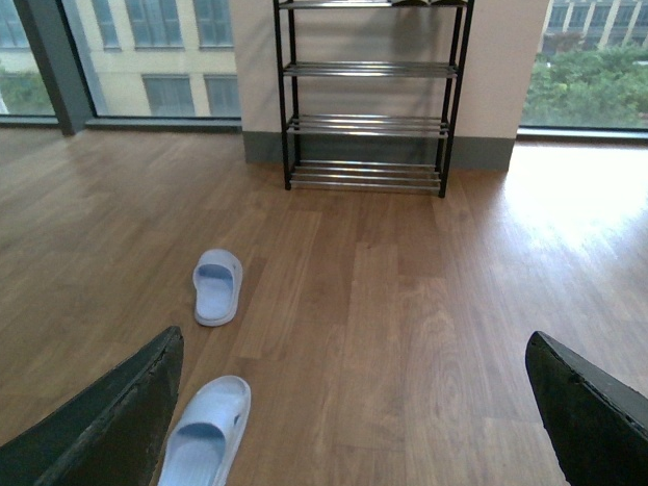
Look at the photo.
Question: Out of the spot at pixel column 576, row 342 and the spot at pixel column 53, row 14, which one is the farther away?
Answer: Out of the spot at pixel column 576, row 342 and the spot at pixel column 53, row 14, the one further from the camera is the spot at pixel column 53, row 14.

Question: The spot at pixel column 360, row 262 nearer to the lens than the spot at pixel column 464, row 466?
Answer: No

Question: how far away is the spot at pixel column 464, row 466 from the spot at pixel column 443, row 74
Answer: A string stretched from the spot at pixel column 443, row 74 to the spot at pixel column 464, row 466 would measure 100.8 cm.

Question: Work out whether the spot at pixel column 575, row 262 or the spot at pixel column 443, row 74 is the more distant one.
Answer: Ranking the spot at pixel column 575, row 262 and the spot at pixel column 443, row 74 by depth, the farther comes out as the spot at pixel column 443, row 74.

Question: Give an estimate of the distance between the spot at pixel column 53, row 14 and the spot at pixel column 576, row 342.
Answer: The direct distance between the spot at pixel column 53, row 14 and the spot at pixel column 576, row 342 works out to 210.5 cm.

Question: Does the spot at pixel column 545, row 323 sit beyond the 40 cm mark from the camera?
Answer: Yes

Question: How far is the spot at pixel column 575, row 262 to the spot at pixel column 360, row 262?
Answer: The vector from the spot at pixel column 575, row 262 to the spot at pixel column 360, row 262 has a length of 50.8 cm.

